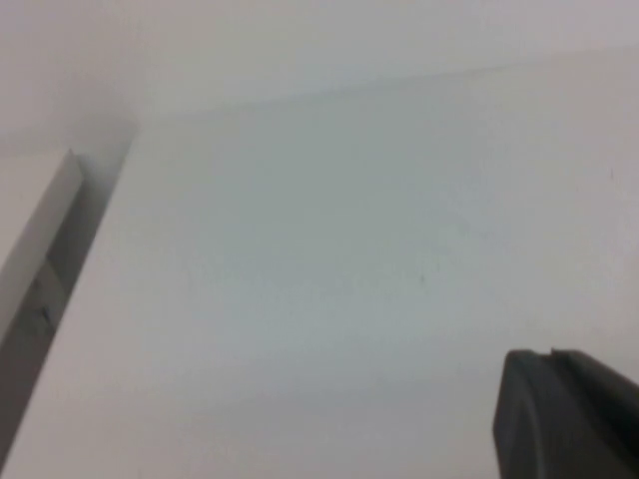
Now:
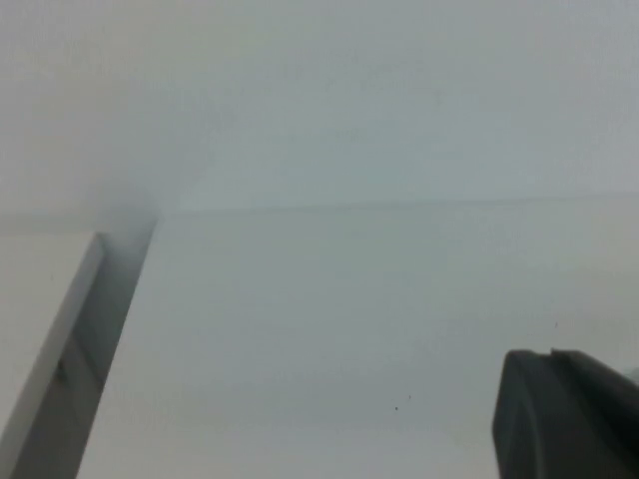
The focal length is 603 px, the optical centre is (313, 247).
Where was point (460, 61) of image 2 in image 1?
out of view
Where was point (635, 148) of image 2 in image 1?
out of view
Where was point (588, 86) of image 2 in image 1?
out of view
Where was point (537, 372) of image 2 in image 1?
on the gripper
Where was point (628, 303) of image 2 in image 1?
out of view
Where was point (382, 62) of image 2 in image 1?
out of view
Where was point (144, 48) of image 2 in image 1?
out of view
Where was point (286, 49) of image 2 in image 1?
out of view
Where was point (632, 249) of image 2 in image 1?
out of view
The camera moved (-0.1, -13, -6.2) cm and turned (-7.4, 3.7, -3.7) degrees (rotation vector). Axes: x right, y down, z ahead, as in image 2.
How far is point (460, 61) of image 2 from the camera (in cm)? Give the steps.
In image 1: out of view, so can't triangulate
Depth ~ 55.1 cm
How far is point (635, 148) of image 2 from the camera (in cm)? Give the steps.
In image 1: out of view, so can't triangulate
Depth ~ 60.9 cm
